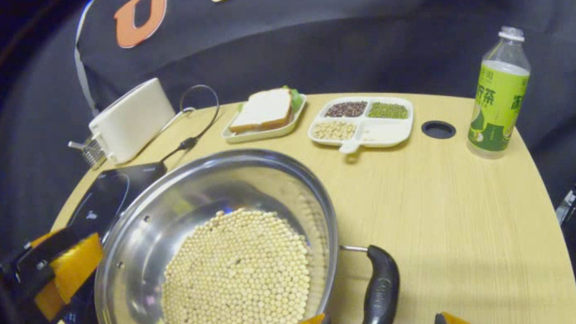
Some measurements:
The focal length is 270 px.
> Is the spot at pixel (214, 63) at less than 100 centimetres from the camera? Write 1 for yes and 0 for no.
1
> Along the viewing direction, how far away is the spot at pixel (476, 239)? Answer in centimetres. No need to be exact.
Around 20 centimetres.
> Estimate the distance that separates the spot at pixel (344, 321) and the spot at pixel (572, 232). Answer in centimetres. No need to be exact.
91 centimetres or so.
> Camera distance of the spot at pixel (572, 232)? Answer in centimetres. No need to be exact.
Estimated at 46 centimetres.
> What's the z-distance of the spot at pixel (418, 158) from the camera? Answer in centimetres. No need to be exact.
The camera is 33 centimetres from the spot at pixel (418, 158).
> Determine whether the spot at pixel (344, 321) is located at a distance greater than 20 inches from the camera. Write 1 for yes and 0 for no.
0
